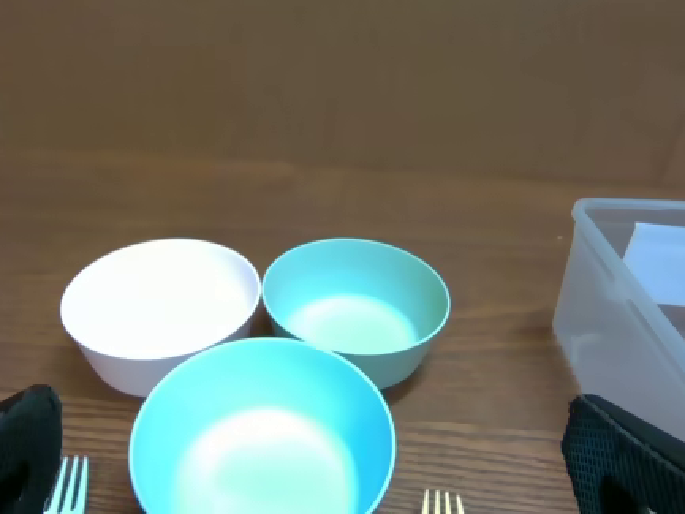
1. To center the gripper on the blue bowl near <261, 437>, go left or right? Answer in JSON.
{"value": "left"}
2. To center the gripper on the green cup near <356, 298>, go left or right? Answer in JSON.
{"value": "right"}
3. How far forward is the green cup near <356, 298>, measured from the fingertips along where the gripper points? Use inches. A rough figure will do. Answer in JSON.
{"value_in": 10}
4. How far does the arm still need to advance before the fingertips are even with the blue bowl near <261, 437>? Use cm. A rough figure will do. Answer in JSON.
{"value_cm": 13}
